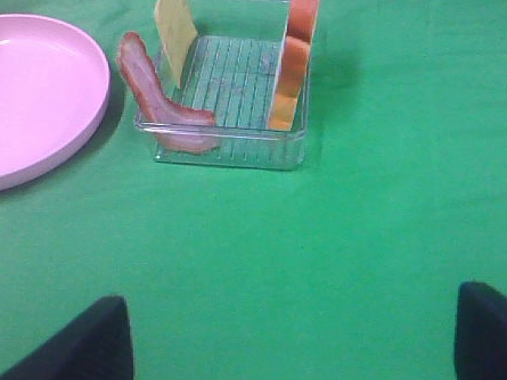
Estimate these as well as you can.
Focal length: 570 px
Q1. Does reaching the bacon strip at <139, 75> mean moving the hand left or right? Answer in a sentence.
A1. Relative to the end effector, the bacon strip at <139, 75> falls on the left.

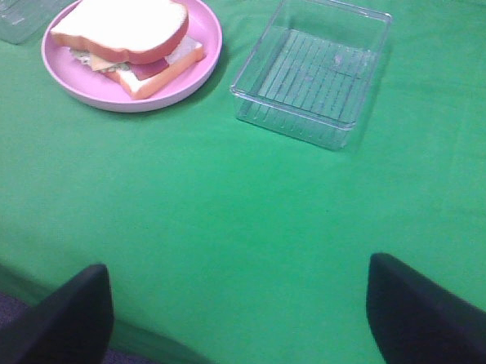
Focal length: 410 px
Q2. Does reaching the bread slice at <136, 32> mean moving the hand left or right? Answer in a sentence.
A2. Relative to the end effector, the bread slice at <136, 32> falls on the left.

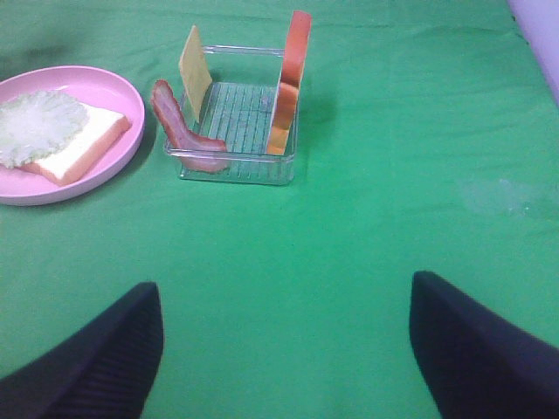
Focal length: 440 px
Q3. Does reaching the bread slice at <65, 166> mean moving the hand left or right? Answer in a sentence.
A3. Relative to the end effector, the bread slice at <65, 166> falls on the left.

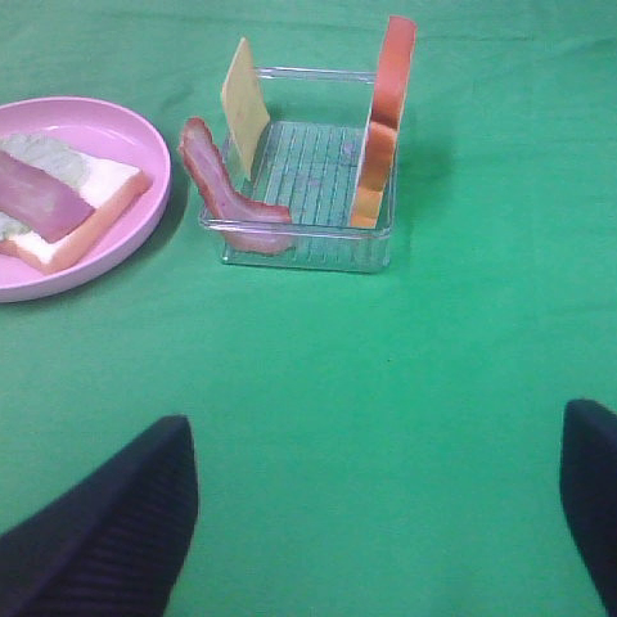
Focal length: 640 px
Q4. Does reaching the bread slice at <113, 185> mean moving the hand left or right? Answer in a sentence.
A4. Relative to the end effector, the bread slice at <113, 185> falls on the left.

